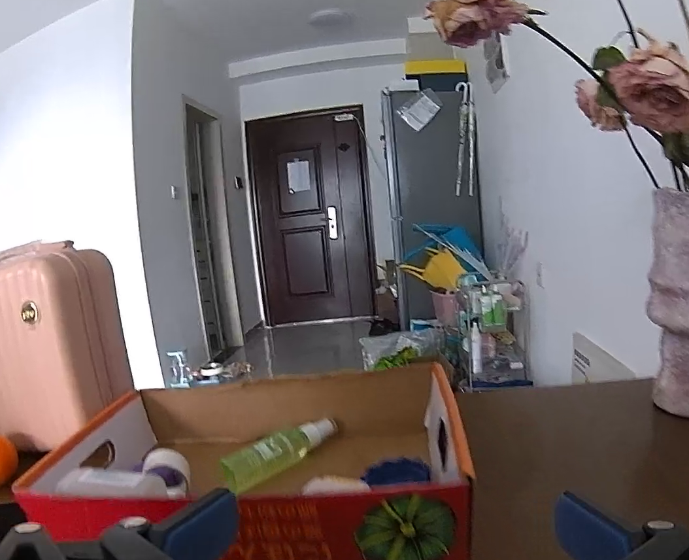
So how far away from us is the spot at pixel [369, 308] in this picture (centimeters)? 481 cm
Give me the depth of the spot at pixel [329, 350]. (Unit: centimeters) 381 cm
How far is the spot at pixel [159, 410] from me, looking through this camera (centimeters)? 49 cm
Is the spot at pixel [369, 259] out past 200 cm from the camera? Yep
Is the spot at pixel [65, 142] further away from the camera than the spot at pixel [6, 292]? Yep
